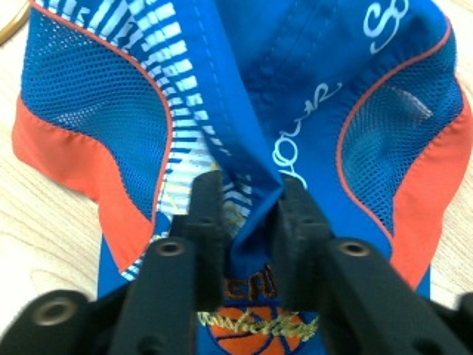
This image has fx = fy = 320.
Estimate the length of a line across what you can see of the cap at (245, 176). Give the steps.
True span ≈ 20.7 cm
Edge pixels: (49, 176), (461, 176)
Apparent span = 461 - 49 = 412 px
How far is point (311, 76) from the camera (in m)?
0.108
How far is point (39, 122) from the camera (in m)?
0.129
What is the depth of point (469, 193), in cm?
16.8
